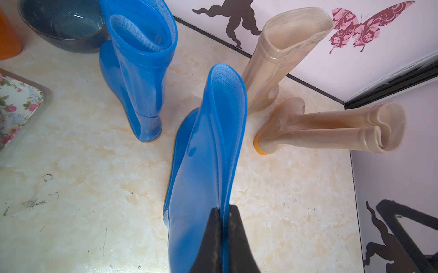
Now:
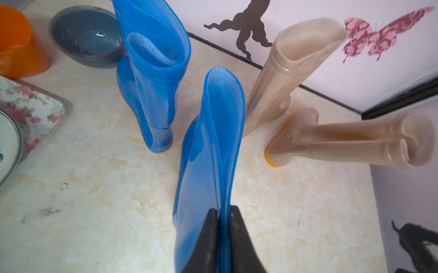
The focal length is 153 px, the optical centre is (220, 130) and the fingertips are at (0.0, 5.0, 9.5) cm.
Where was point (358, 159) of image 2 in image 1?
[339, 145]
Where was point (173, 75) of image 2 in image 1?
[160, 61]
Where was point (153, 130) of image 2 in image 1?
[141, 119]
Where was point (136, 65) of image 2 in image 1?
[120, 50]
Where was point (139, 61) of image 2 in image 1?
[123, 46]
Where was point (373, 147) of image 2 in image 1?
[351, 134]
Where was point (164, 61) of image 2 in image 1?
[150, 46]
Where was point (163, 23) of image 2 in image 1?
[147, 5]
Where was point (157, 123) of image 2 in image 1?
[145, 112]
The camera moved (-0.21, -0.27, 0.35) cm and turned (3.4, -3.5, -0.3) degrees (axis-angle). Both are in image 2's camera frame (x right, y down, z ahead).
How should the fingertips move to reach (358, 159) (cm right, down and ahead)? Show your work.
Same point in image 1: (339, 145)
Lens distortion: small
With the camera's turn undone = (339, 145) rotated by (-3.4, 3.5, 0.3) degrees = (356, 156)
Disparity in y = 156 − 159 = -3 px, too small to triangulate
Estimated depth ≈ 22.7 cm
Right of the camera ≈ 20.5 cm
Down from the camera ≈ 4.0 cm
From the fingertips = (right, down, depth) − fingertips = (20.5, 4.0, 22.7) − (0.0, 5.0, 9.5) = (20.5, -1.0, 13.2) cm
Between the fingers? no
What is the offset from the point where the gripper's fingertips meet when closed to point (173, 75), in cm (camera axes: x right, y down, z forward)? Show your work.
Same point in image 1: (160, 61)
Lens distortion: small
With the camera's turn undone = (160, 61) rotated by (-3.4, 3.5, 0.3) degrees = (172, 73)
Disparity in y = 73 − 75 = -2 px, too small to triangulate
Estimated depth ≈ 12.9 cm
Right of the camera ≈ -4.0 cm
Down from the camera ≈ -4.4 cm
From the fingertips = (right, down, depth) − fingertips = (-4.0, -4.4, 12.9) − (0.0, 5.0, 9.5) = (-4.0, -9.4, 3.4) cm
Between the fingers? no
